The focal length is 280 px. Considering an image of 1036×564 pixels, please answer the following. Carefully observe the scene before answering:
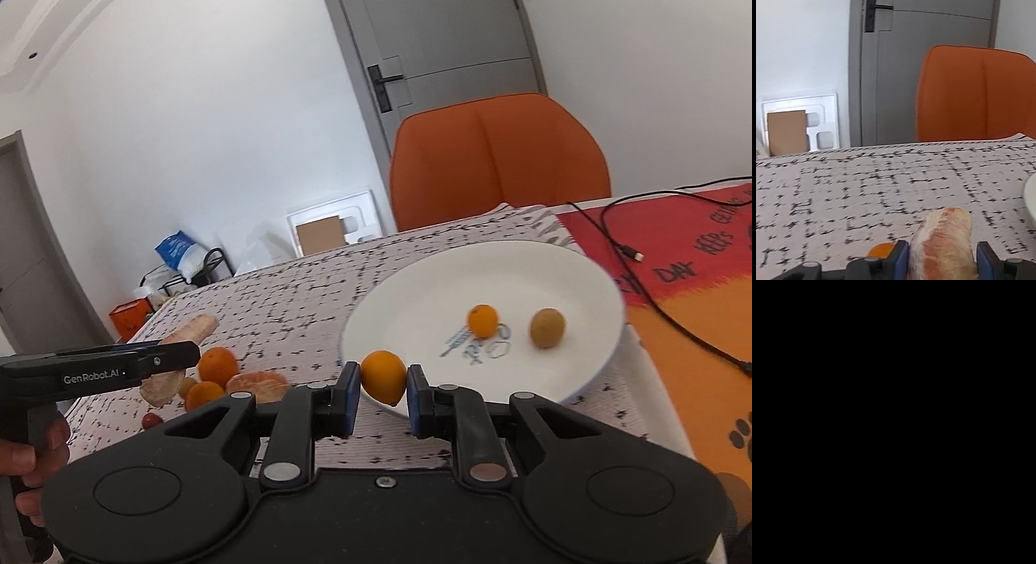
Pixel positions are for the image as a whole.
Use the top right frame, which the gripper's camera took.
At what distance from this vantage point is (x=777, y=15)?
1.378 m

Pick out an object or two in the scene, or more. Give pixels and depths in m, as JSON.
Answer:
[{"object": "orange chair", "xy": [987, 96], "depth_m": 0.773}, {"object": "large peeled pomelo segment", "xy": [947, 261], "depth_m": 0.115}]

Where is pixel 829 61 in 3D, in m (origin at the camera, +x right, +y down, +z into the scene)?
(-0.391, -0.453, 1.540)

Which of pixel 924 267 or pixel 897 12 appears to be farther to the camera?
pixel 897 12

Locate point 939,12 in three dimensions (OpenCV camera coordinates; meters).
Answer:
(0.224, -0.759, 1.519)

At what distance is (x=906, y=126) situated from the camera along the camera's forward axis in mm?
1743

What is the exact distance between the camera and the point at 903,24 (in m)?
1.516

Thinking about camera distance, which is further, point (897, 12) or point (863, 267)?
point (897, 12)

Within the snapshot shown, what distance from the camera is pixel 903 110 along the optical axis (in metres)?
1.704

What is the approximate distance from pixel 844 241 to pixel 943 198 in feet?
0.438

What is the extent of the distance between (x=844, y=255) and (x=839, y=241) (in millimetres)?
21

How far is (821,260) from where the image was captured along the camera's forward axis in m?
0.235

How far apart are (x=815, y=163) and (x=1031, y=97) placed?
2.160 feet

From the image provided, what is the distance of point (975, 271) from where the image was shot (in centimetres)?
11.4

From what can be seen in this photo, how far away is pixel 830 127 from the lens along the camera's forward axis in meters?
1.645

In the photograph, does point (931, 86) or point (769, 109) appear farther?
point (769, 109)

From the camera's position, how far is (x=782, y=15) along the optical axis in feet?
4.540

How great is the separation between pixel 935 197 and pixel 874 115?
1.384 meters
